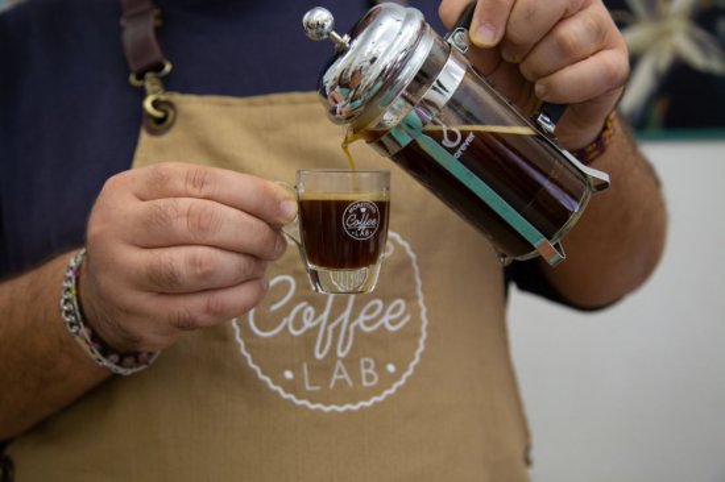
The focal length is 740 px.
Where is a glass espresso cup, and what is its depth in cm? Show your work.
Position in the image: (342, 228)
Edges: (340, 170), (343, 293)
Apparent size = sqrt((343 - 340)^2 + (293 - 170)^2) = 123 px
Actual size: about 6.8 cm
Distance from the camera = focal length * actual size / apparent size = 740 * 6.8 / 123 = 40.9 cm
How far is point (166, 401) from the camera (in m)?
0.490
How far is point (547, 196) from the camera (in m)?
0.391
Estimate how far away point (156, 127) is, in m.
0.522
